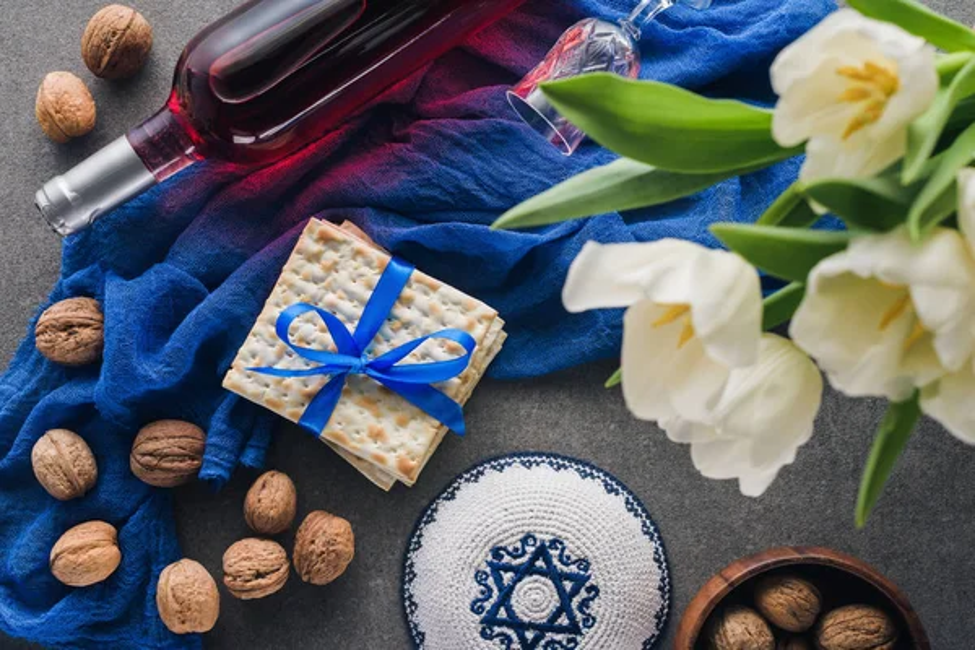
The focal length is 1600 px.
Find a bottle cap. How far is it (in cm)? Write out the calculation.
Position in the image: (93, 187)
Edge pixels: (44, 216), (140, 160)
Size in pixels = √((140 - 44)² + (216 - 160)²) = 111 px
Actual size ≈ 6.1 cm
Distance = focal length · actual size / size in pixels = 1600 · 6.1 / 111 = 87.9 cm
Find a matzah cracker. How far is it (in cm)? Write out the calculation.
Position in the image: (345, 298)
Edge pixels: (286, 265), (436, 437)
Size in pixels = √((436 - 286)² + (437 - 265)²) = 228 px
Actual size ≈ 13.2 cm
Distance = focal length · actual size / size in pixels = 1600 · 13.2 / 228 = 92.6 cm
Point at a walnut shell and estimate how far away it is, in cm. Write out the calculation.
Position in the image: (168, 452)
Edge pixels: (132, 468), (205, 436)
Size in pixels = √((205 - 132)² + (468 - 436)²) = 80 px
Actual size ≈ 4.6 cm
Distance = focal length · actual size / size in pixels = 1600 · 4.6 / 80 = 92.0 cm
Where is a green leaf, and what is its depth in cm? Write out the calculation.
Position in the image: (668, 125)
Edge pixels: (545, 93), (795, 155)
Size in pixels = √((795 - 545)² + (155 - 93)²) = 258 px
Actual size ≈ 10.2 cm
Distance = focal length · actual size / size in pixels = 1600 · 10.2 / 258 = 63.3 cm
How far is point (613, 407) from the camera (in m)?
0.954
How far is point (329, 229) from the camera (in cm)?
92.7
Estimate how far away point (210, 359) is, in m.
0.954
